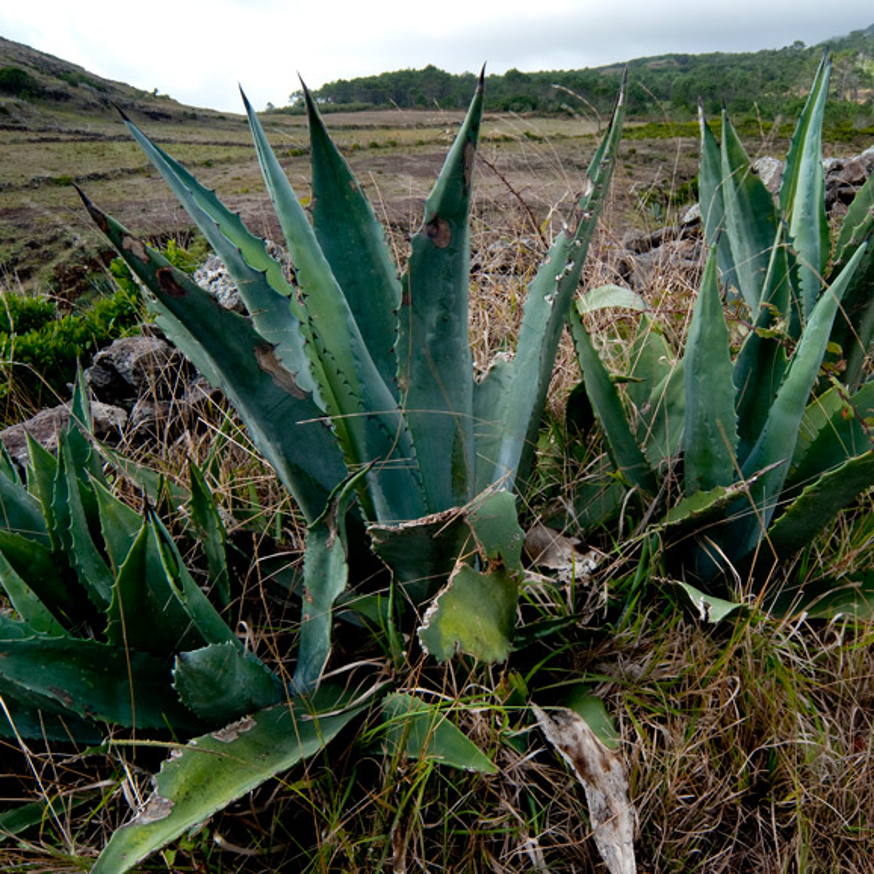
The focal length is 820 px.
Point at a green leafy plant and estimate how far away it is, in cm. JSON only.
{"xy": [375, 384], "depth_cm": 157.2}
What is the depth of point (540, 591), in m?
1.759
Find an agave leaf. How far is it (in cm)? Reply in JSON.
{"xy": [443, 327], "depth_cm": 148.9}
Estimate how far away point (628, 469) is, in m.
1.891
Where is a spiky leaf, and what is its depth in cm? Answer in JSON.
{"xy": [430, 735], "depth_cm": 138.7}
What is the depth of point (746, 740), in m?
1.571
